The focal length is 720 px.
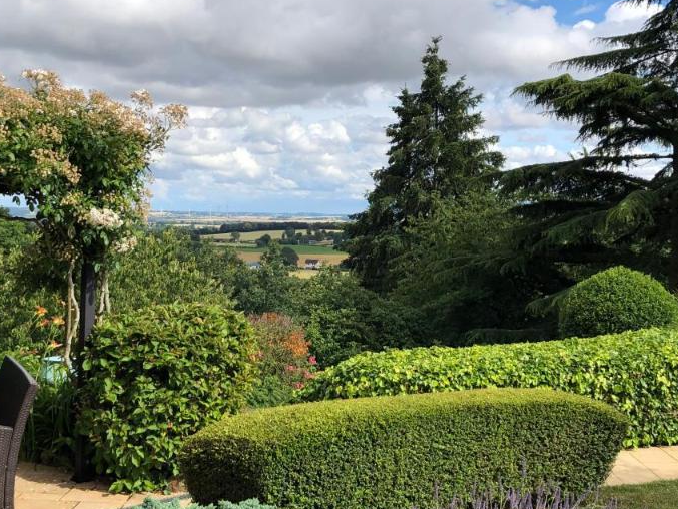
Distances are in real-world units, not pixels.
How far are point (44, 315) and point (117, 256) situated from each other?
501 centimetres

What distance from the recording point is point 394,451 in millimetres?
4229

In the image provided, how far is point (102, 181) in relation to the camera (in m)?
5.22

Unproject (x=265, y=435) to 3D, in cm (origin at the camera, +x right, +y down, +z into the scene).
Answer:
(-39, 95, 381)

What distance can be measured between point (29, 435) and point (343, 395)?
259 cm

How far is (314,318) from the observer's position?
41.7 feet

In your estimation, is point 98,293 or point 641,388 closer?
point 98,293

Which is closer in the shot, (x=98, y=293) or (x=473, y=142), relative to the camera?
(x=98, y=293)

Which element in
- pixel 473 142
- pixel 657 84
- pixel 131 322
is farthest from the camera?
pixel 473 142

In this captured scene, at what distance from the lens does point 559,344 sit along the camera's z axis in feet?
23.0

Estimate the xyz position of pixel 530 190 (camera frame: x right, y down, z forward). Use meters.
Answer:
(4.53, -1.52, 17.37)

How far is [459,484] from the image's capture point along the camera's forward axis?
4.51 meters

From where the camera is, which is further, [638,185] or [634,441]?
[638,185]

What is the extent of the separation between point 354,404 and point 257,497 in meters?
0.84

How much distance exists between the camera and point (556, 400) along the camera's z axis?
16.1 ft

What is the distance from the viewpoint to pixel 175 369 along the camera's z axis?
4967mm

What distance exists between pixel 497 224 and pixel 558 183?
1725 millimetres

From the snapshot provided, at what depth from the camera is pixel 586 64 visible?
57.0 feet

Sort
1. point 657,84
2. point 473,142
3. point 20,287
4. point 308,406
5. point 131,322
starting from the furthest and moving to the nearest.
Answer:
point 473,142
point 657,84
point 20,287
point 131,322
point 308,406

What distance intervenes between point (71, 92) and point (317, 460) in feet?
10.3

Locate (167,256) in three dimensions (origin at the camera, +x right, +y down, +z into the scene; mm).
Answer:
(-3956, 33, 16400)

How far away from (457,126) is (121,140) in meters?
23.4

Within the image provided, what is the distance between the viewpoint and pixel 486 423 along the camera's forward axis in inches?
181
